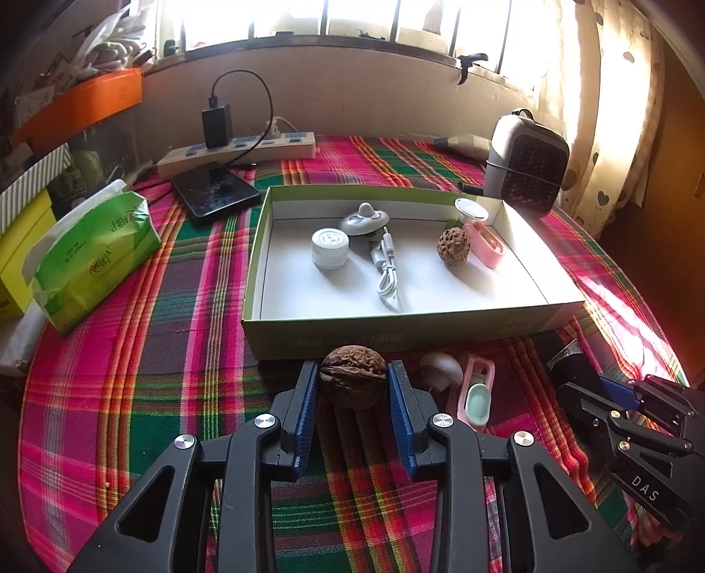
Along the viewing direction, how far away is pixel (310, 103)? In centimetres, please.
42.8 cm
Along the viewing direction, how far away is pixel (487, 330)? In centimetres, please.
15.4 cm
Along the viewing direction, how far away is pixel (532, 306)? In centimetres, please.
14.3 cm
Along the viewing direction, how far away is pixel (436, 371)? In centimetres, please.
12.9 cm
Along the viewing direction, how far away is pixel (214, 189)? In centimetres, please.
26.2 cm
